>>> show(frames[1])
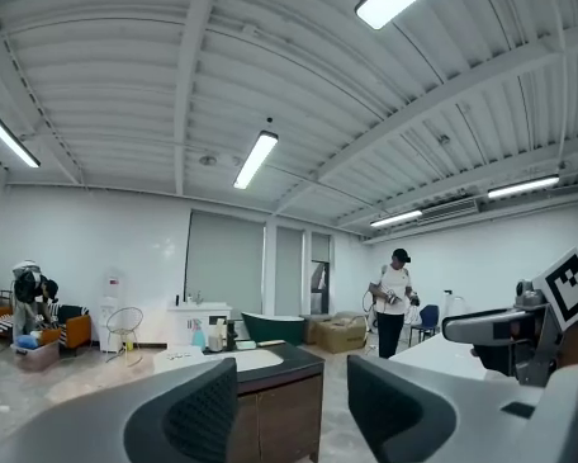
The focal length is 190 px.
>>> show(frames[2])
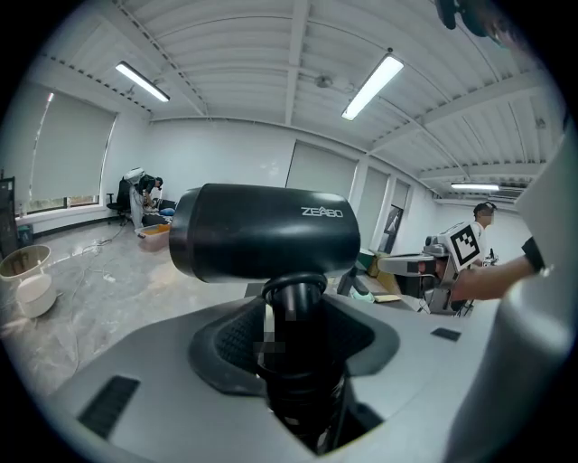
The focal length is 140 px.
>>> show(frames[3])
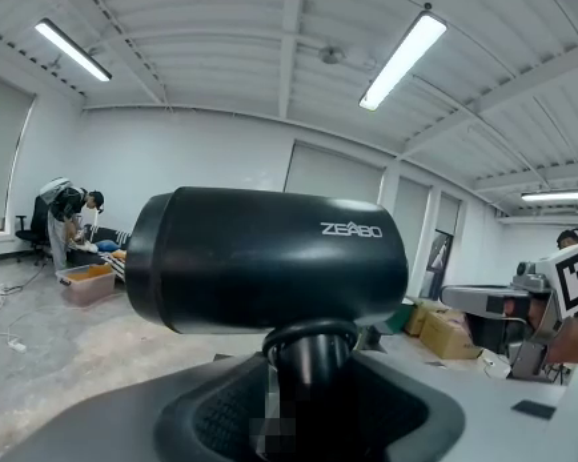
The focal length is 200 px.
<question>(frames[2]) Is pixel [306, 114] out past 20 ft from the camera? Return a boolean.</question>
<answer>false</answer>
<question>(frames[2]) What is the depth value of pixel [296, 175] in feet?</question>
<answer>Close to 9.3 ft.</answer>
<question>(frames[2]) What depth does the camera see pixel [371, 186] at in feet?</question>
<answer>It's roughly 9.7 ft from the lens.</answer>
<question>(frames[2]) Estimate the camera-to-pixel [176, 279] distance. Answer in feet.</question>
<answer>It's 4.1 ft away.</answer>
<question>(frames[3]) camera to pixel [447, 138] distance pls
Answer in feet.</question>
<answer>7.1 ft, roughly.</answer>
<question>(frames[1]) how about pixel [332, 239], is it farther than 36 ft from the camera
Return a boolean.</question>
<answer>false</answer>
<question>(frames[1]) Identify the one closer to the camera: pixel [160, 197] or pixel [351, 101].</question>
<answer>The closer one is pixel [351, 101].</answer>
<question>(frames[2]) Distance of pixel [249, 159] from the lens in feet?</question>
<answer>Estimated at 8.5 ft.</answer>
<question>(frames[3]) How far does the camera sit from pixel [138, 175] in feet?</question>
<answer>About 8.8 ft from the camera.</answer>
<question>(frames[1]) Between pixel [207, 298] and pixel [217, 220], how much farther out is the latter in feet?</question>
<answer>Pixel [217, 220] is farther by 1.6 ft.</answer>
